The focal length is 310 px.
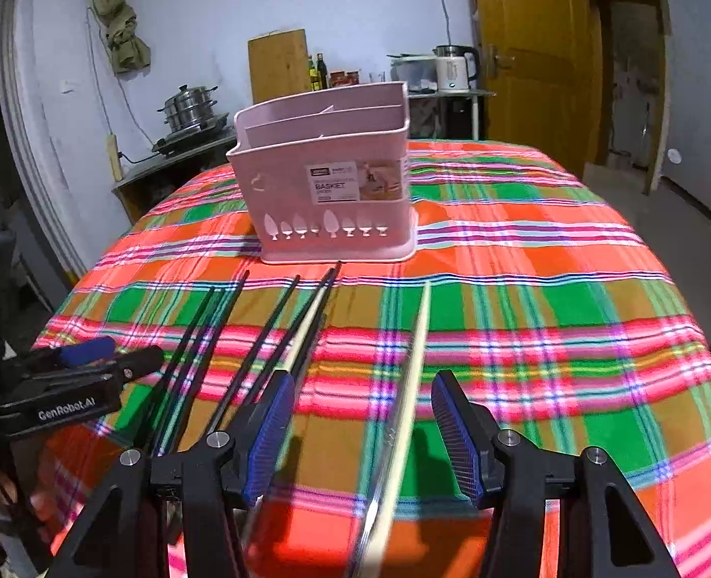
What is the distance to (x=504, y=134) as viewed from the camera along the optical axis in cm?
139.2

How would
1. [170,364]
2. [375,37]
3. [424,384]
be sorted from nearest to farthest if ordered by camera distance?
[424,384], [170,364], [375,37]

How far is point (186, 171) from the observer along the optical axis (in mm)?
1306

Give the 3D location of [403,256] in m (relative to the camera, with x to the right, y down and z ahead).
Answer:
(0.040, -0.028, 0.263)

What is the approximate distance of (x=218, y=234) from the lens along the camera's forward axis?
1.134ft

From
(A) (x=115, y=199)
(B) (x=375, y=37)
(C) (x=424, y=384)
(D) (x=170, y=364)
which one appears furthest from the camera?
(B) (x=375, y=37)

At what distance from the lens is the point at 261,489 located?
0.069 meters

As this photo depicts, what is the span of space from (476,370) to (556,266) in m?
0.128

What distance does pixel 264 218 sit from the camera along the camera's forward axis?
0.264 m

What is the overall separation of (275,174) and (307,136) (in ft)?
0.166

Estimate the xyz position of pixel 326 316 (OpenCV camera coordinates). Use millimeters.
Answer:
(-21, 19, 222)

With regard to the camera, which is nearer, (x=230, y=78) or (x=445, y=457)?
(x=445, y=457)

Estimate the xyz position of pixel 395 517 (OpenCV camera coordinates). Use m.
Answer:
(0.018, 0.103, 0.113)

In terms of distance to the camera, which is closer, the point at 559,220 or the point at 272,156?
the point at 272,156

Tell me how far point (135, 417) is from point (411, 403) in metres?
0.192

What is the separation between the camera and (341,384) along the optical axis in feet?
0.583

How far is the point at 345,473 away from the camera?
0.136 meters

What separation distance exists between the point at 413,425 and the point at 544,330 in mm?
108

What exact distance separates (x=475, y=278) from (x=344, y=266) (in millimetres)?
108

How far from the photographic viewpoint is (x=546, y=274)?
0.218 m

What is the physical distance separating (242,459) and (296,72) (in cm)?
175.0

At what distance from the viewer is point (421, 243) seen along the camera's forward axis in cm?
27.5
